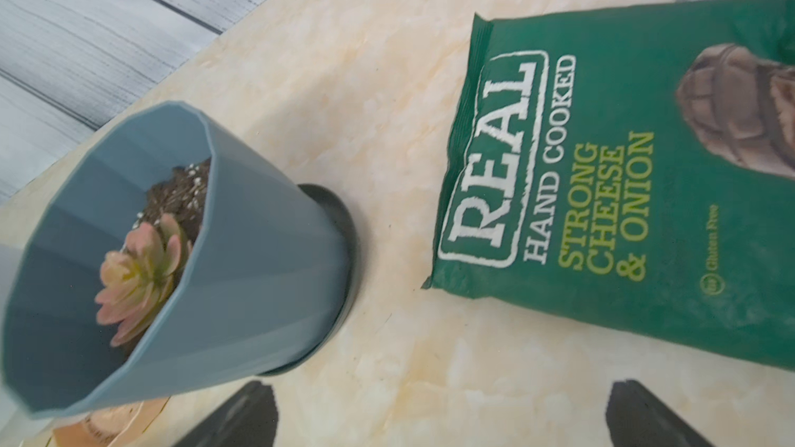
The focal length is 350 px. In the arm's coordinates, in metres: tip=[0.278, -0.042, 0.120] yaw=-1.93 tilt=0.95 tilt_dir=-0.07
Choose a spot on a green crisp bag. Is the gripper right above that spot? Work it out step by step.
Green crisp bag: pixel (652, 201)
Where the gripper would land: (522, 373)
Gap right in the picture ≈ 0.073 m
Gap up in the picture ≈ 0.069 m
Picture right, in the arm's axes = (cos(yaw), sin(yaw)) = (cos(-1.93), sin(-1.93)) = (-0.352, -0.936)
Picture up, in the arm's axes = (-sin(yaw), cos(yaw)) = (0.936, -0.352)
Move = gap right × picture right + gap up × picture up = 0.073 × (-0.352, -0.936) + 0.069 × (0.936, -0.352) = (0.039, -0.093) m
New position = tip + move = (0.278, -0.042) + (0.039, -0.093) = (0.317, -0.135) m
Length of the move = √(0.039² + (-0.093)²) = 0.101 m
Lined up (within 0.02 m)? 0.101 ≥ 0.02, so no
